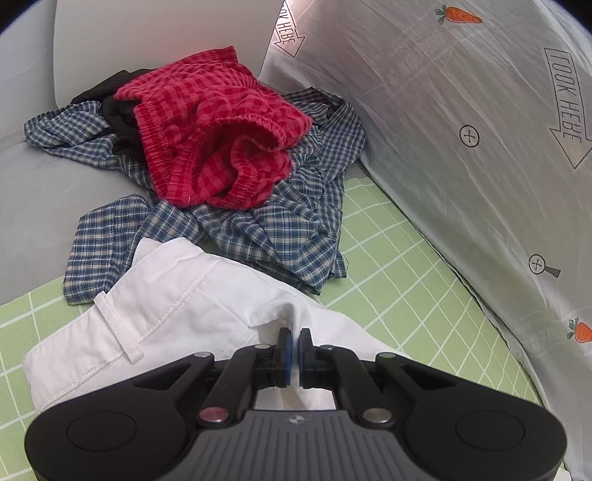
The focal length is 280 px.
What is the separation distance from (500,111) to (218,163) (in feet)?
1.088

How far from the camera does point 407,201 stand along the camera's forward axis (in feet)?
1.267

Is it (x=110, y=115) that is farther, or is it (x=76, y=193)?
(x=110, y=115)

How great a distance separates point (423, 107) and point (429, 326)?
289 mm

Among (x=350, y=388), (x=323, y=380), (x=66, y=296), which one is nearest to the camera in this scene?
(x=350, y=388)

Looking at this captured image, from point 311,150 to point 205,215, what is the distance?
15.5 centimetres

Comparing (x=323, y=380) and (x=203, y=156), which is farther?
(x=203, y=156)

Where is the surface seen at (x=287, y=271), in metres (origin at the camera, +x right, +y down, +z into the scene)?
(-0.007, 0.001, 0.233)

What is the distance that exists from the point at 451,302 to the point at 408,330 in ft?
0.326

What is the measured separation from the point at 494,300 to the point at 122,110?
0.572 m

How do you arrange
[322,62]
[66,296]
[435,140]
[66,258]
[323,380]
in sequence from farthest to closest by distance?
1. [322,62]
2. [435,140]
3. [66,258]
4. [66,296]
5. [323,380]

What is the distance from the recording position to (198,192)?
0.726 ft

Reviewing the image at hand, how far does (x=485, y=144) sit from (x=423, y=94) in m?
0.109

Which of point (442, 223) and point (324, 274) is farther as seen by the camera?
point (442, 223)

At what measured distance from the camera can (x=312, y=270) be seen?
22.8 centimetres

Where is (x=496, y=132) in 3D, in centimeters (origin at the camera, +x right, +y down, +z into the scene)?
(24.6, -16.9, 24.0)

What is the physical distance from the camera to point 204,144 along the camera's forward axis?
0.218 m

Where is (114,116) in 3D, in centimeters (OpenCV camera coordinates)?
(-22.8, -19.3, 25.3)

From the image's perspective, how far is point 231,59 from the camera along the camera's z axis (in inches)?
14.59

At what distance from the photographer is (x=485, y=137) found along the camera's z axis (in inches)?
10.05

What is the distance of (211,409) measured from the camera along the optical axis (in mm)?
61

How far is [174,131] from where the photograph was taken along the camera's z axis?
0.745 ft

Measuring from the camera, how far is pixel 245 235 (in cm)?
22.3
